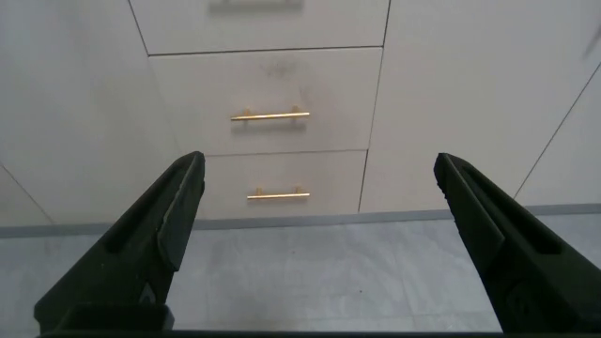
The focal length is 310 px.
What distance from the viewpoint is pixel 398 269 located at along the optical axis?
0.795 m

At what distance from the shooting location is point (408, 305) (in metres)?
0.744

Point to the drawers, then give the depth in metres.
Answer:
[270,115], 0.597 metres

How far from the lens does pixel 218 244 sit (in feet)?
2.861

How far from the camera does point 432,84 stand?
23.01 inches

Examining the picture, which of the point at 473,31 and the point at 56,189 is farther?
the point at 56,189

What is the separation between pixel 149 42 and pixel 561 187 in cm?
103.3

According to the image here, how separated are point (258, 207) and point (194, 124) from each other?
0.292 m

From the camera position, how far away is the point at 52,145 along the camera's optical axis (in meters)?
0.655

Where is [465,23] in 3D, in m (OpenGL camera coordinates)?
(0.279, 0.243, -0.505)

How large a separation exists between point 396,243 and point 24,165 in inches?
36.95

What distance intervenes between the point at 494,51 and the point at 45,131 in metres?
0.889

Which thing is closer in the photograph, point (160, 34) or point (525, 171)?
point (160, 34)

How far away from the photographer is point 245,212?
0.828 metres

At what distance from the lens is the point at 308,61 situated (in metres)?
0.541

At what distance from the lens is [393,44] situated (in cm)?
52.8

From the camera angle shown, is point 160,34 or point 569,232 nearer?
point 160,34

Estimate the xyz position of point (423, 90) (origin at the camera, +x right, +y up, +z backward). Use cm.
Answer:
(24.3, 15.3, -59.3)
